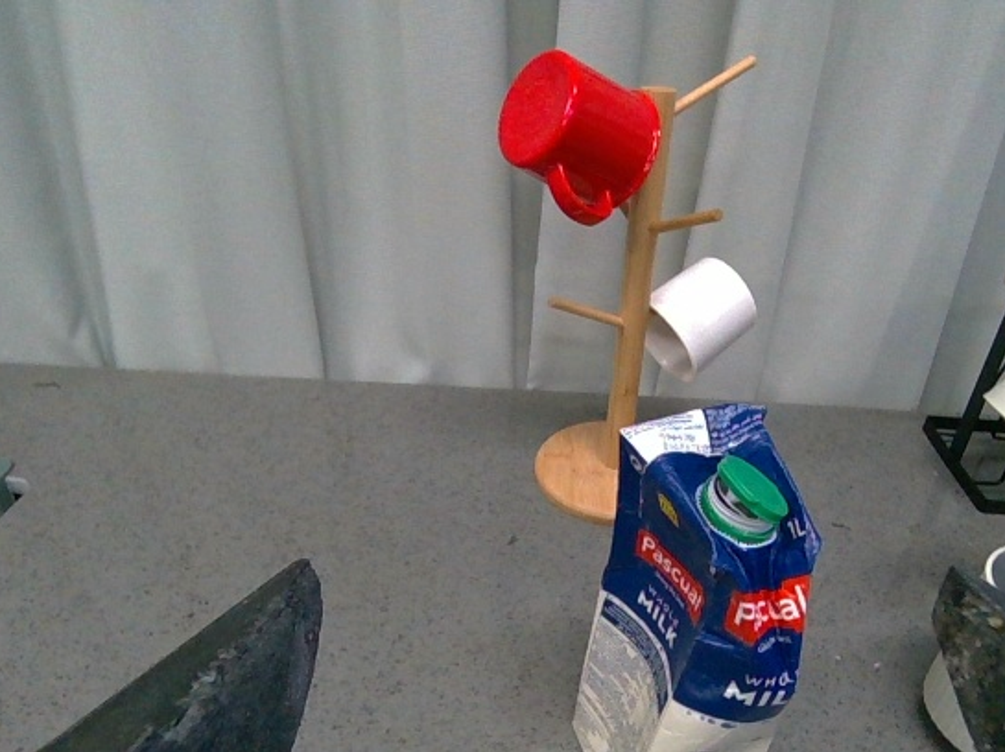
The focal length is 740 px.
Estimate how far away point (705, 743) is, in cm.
29.5
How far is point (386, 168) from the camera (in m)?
0.599
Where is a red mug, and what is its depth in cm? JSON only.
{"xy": [585, 133], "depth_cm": 39.7}
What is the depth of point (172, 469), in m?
0.573
